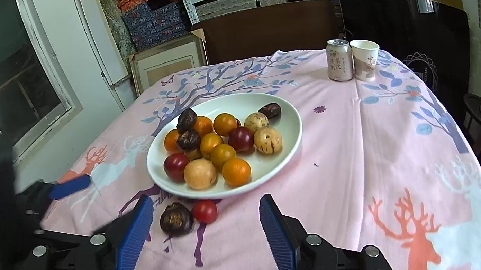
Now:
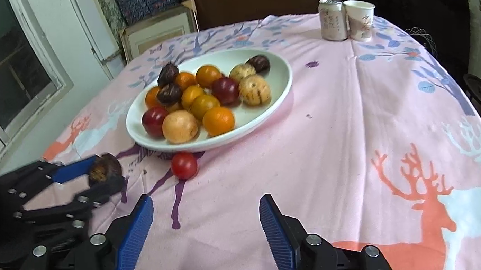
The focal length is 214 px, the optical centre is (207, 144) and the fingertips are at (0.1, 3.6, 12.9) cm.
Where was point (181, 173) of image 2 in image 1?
[202, 218]
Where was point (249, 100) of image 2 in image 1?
[263, 150]
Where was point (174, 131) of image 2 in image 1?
[195, 178]
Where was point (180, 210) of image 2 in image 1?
[202, 250]
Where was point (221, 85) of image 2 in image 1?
[238, 135]
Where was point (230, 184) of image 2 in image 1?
[246, 228]
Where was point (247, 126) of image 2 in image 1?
[262, 177]
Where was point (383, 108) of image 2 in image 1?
[383, 156]
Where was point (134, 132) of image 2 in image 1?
[155, 174]
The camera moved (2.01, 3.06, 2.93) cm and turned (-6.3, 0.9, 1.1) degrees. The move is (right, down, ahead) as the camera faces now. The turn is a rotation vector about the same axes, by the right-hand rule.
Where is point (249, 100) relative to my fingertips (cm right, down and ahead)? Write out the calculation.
Match in image 1: (263, 150)
Lens distortion: too large to triangulate
Estimated depth ≈ 26.1 cm
Right of the camera ≈ 5.3 cm
Down from the camera ≈ -5.6 cm
From the fingertips = (right, down, depth) - fingertips = (5.3, -5.6, 26.1) - (0.1, 3.6, 12.9) = (5.2, -9.2, 13.2) cm
Is that point where the fingertips would close? no
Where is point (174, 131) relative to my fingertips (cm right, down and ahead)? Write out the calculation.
Match in image 1: (195, 178)
Lens distortion: too large to triangulate
Estimated depth ≈ 25.2 cm
Right of the camera = (x - centre x) × depth / focal length = (174 - 207) × 25.2 / 214 = -3.9 cm
Down from the camera = (y - centre y) × depth / focal length = (131 - 144) × 25.2 / 214 = -1.5 cm
From the fingertips = (right, down, depth) - fingertips = (-3.9, -1.5, 25.2) - (0.1, 3.6, 12.9) = (-4.0, -5.1, 12.3) cm
Is that point where the fingertips would close? no
